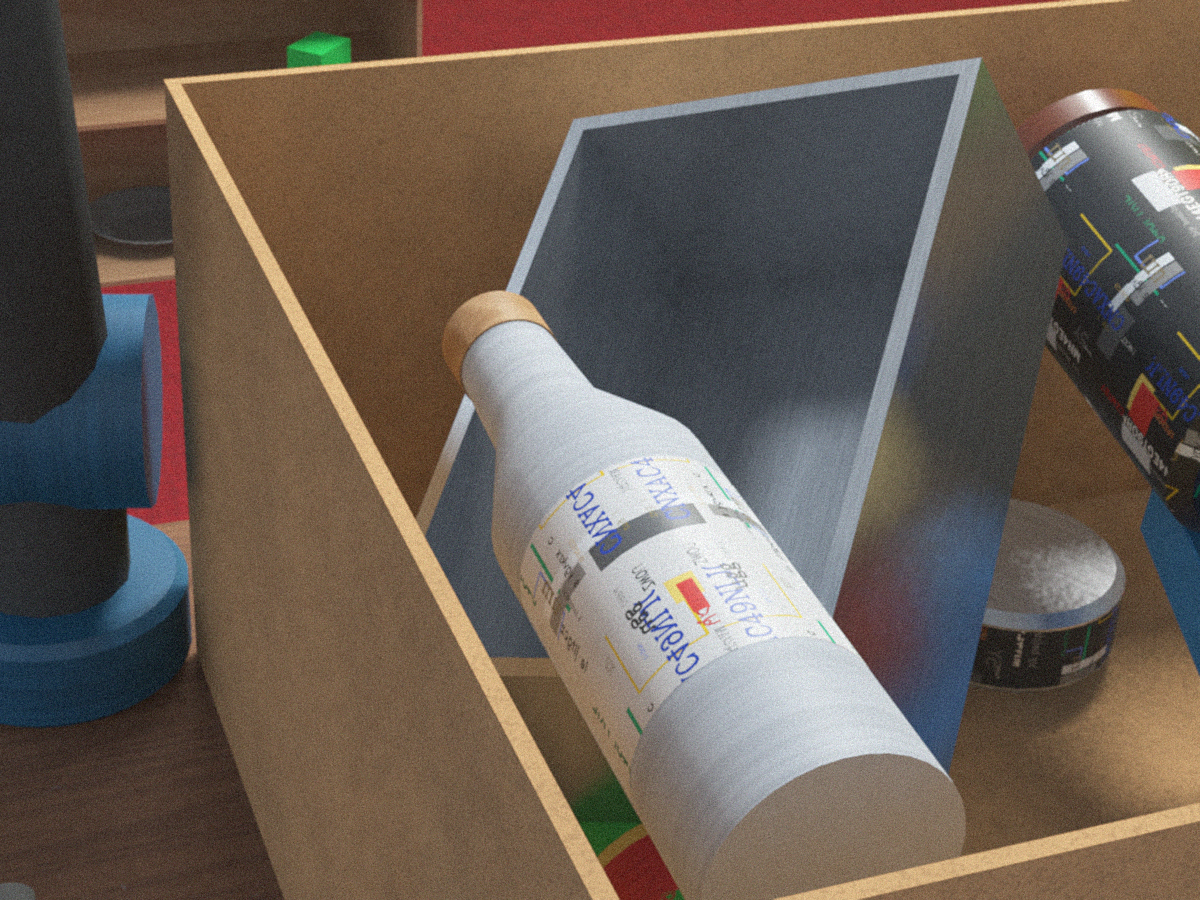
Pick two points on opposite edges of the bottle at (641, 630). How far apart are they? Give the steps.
Actual size ~ 5.8 cm
Edges: (567, 686), (770, 536)
Size in pixels = sqrt((770 - 567)**2 + (686 - 536)**2) = 252 px
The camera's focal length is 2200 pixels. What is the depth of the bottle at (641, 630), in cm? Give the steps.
Distance from the camera = focal length * actual size / size in pixels = 2200 * 5.8 / 252 = 50.6 cm
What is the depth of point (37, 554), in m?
0.740
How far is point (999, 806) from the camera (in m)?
0.742
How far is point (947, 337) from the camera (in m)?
0.600
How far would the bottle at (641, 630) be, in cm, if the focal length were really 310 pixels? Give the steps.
Distance from the camera = focal length * actual size / size in pixels = 310 * 5.8 / 252 = 7.1 cm
